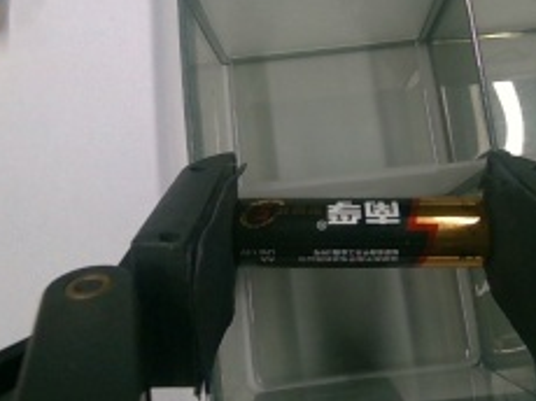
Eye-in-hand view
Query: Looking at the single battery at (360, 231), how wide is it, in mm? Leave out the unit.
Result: 11
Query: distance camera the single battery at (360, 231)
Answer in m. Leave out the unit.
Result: 0.084
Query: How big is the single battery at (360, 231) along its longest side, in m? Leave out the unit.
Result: 0.042
